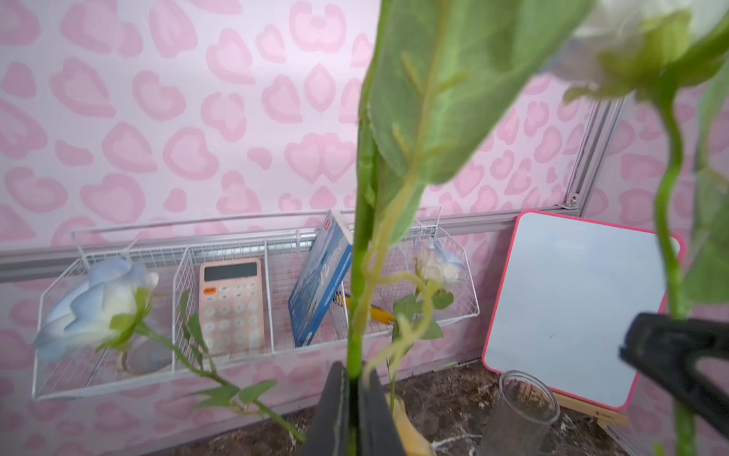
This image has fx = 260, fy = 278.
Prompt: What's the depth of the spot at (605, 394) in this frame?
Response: Depth: 553 millimetres.

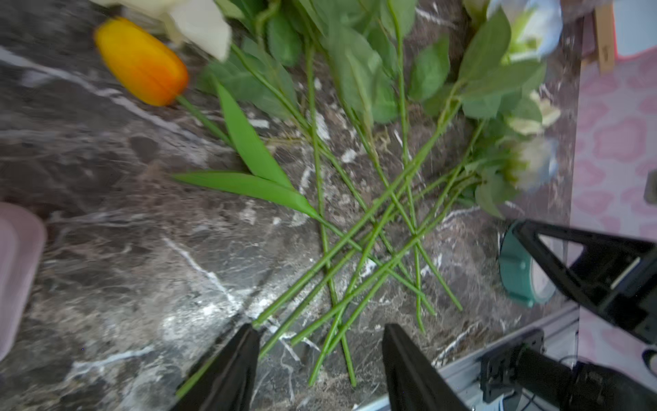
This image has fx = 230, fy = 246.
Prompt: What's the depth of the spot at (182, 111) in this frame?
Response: Depth: 165 millimetres.

